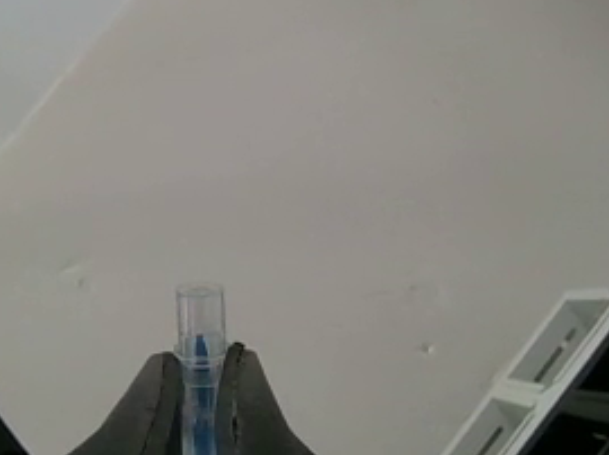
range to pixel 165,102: 74.3 centimetres.
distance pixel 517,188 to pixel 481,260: 6.9 centimetres.
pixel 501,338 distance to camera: 74.5 centimetres.
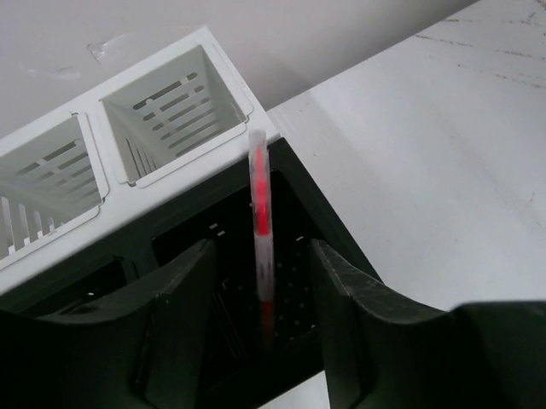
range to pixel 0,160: 21.3 centimetres.
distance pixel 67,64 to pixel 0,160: 10.2 centimetres.
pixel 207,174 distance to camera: 17.7 centimetres.
